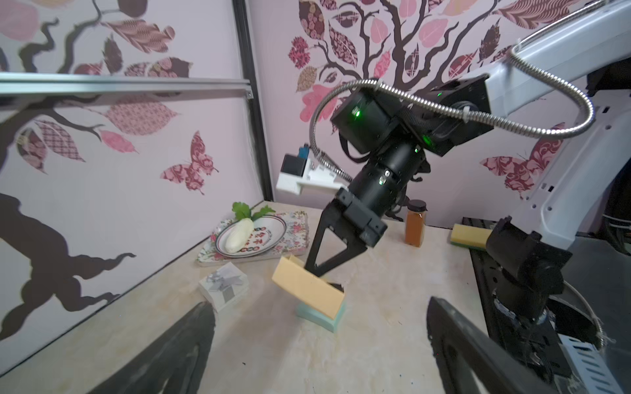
Q: Is point (143, 263) or is point (75, 18) the farther one from the camera?
A: Point (143, 263).
Q: How far is it from point (75, 18) over to point (362, 191)?
A: About 595 mm.
Q: Which is the more distant of point (362, 191) and point (212, 285)?
A: Point (212, 285).
Q: What's the distance to point (559, 368) from the camera position?
A: About 301 mm.
